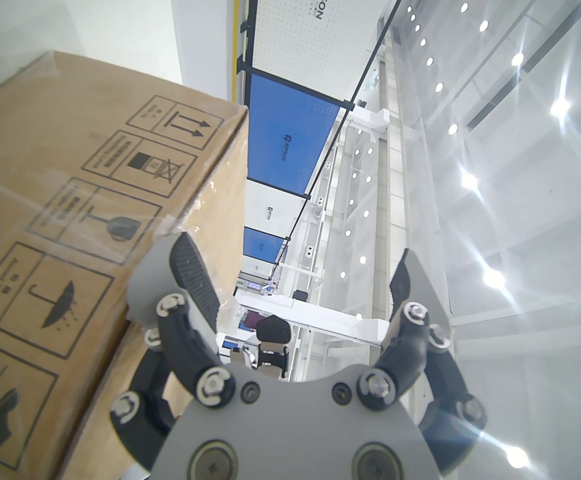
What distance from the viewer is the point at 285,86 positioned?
79.52 inches

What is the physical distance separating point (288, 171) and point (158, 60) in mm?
2704

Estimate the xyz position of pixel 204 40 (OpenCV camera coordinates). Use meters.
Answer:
(-0.599, -1.293, 1.329)

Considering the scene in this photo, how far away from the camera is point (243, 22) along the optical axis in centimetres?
168.8

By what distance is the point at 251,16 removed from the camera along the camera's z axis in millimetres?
1638

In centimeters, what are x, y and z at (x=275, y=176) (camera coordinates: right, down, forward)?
(-27.7, -88.1, 298.9)

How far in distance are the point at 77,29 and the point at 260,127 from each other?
2551mm

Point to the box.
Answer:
(104, 190)

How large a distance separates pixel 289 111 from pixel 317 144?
457 mm

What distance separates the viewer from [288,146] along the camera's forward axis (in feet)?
8.37

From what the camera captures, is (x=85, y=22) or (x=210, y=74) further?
(x=210, y=74)

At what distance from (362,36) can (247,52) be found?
1.00 meters

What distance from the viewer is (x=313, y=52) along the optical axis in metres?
1.75

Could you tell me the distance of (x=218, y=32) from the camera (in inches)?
56.63

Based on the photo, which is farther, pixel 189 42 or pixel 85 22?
pixel 189 42

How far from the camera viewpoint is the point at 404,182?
323.96 inches

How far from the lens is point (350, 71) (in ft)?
5.93
